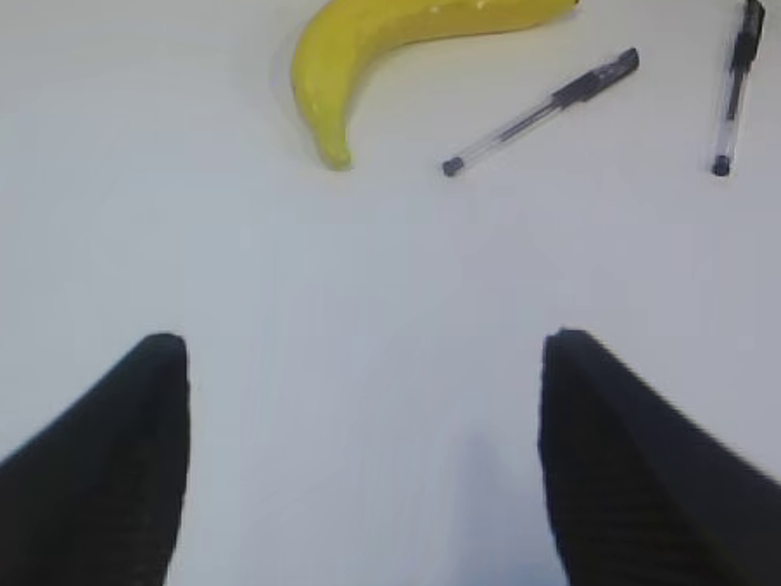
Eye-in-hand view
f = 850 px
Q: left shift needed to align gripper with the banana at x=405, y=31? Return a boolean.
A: False
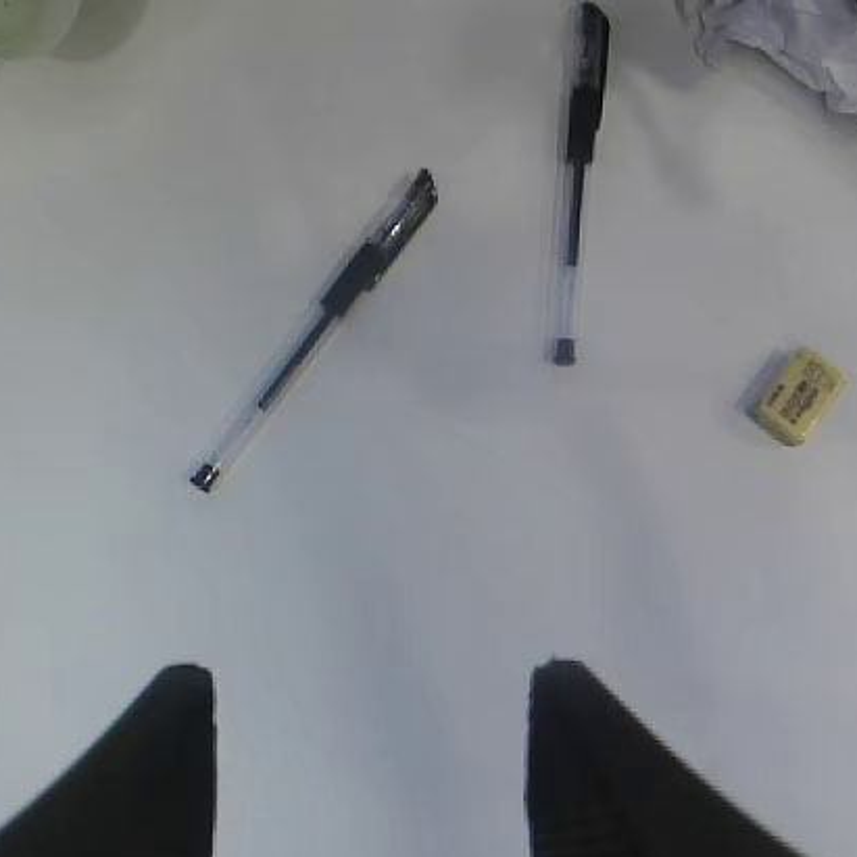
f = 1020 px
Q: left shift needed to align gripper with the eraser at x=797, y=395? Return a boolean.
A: False
